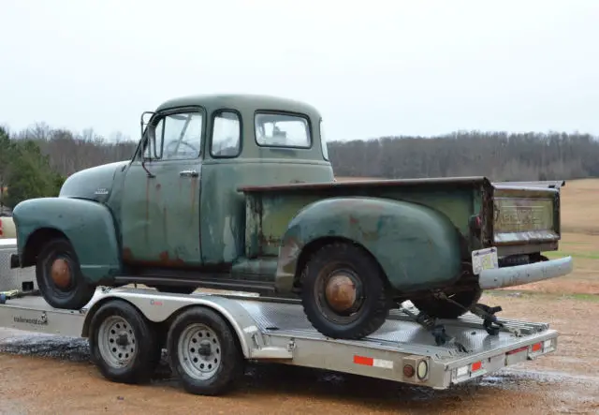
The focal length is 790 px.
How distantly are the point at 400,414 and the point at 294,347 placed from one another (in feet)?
3.17

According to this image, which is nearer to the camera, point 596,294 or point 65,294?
point 65,294

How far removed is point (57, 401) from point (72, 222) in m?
1.98

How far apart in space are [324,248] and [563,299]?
325 inches

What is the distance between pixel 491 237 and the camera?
569 centimetres

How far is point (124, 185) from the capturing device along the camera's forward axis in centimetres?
774

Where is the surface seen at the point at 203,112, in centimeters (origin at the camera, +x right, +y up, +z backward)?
(-89, 87, -732)

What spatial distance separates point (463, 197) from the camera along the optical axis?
5.65 meters

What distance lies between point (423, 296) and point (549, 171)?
124 ft

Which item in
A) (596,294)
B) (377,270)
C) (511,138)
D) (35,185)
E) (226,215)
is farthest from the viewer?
(35,185)

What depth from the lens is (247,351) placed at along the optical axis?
6.36 m

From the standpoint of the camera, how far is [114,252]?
25.2 ft

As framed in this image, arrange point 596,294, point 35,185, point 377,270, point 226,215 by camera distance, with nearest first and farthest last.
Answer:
point 377,270 → point 226,215 → point 596,294 → point 35,185

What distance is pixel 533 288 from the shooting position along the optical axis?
49.7 ft

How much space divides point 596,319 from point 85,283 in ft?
22.6

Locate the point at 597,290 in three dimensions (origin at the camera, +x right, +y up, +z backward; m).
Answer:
(5.59, -1.56, -14.84)

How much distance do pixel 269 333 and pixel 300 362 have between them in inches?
14.8

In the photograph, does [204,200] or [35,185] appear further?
[35,185]

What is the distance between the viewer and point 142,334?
23.0 ft

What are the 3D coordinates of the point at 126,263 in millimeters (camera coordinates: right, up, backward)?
(-1694, -551, -7762)

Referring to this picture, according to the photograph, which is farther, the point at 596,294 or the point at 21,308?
the point at 596,294

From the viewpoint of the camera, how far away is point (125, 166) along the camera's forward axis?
25.8 feet

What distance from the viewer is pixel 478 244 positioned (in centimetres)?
561
